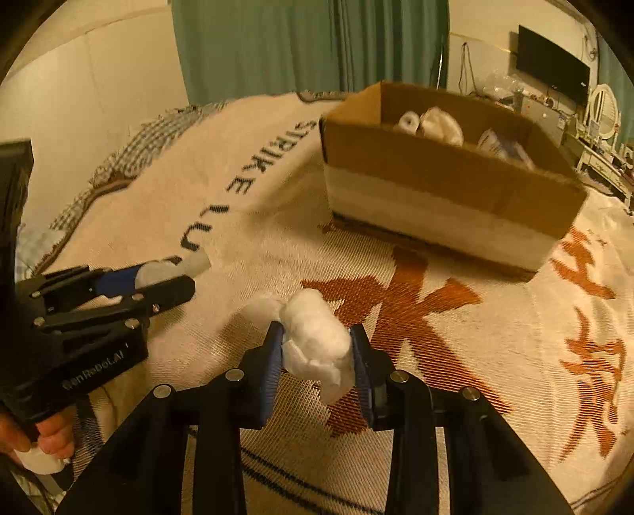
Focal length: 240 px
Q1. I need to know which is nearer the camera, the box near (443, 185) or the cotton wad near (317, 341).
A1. cotton wad

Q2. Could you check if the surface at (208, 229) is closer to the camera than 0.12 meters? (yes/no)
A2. no

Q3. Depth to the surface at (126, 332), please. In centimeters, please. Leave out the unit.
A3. 7.4

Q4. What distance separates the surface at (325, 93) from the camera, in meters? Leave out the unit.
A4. 0.519

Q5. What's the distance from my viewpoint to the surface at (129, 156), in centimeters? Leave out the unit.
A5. 43.9

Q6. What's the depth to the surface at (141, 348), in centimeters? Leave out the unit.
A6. 7.8

